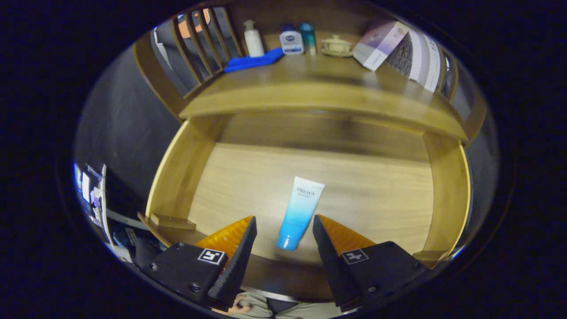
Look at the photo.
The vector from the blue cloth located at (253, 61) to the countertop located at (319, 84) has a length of 8.5 inches.
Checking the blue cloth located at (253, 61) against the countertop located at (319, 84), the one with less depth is the countertop.
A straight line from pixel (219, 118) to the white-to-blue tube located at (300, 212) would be 11.0 inches long.
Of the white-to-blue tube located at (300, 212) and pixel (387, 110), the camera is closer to pixel (387, 110).
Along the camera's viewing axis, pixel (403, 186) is 7.4 inches out.
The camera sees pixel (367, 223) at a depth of 6.8 inches.
